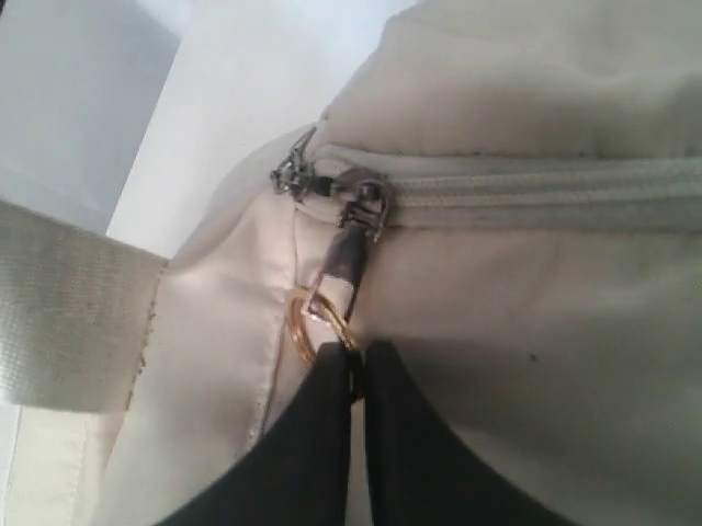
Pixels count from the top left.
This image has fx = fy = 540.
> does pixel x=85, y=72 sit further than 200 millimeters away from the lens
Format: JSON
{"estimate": true}
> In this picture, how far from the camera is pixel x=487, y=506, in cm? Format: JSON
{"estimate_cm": 6.2}
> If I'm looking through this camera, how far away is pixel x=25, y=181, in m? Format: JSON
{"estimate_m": 0.465}
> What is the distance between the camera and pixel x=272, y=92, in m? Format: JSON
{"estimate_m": 0.444}
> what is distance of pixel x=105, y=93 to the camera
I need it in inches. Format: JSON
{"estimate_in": 21.0}
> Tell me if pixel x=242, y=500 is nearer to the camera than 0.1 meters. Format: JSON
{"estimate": true}
